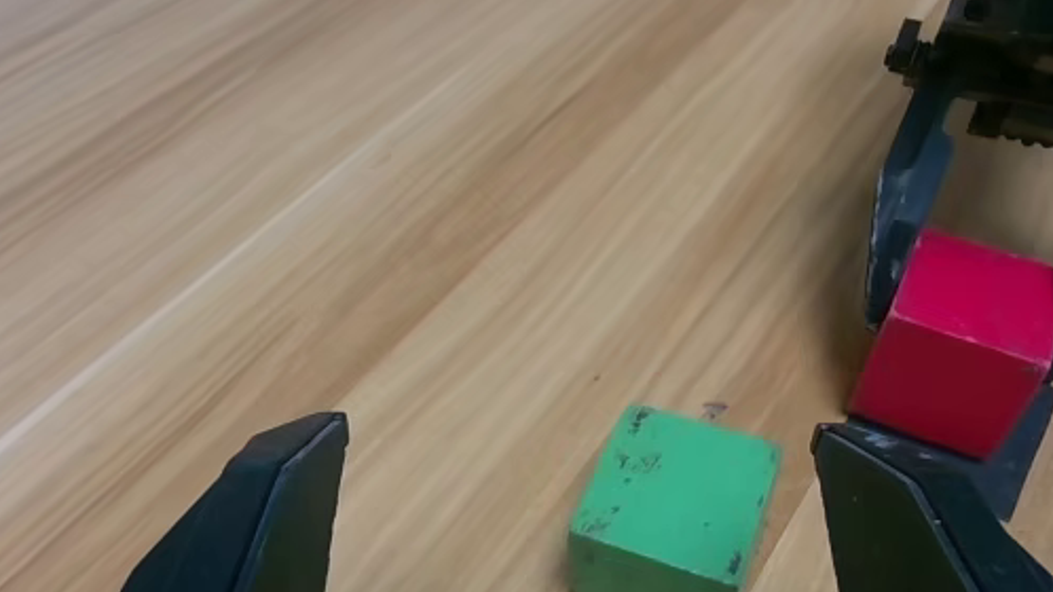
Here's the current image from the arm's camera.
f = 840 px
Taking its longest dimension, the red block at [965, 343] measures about 5.5 cm.
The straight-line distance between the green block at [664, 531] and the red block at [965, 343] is 9.3 cm.
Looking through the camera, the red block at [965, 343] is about 20.8 cm away.
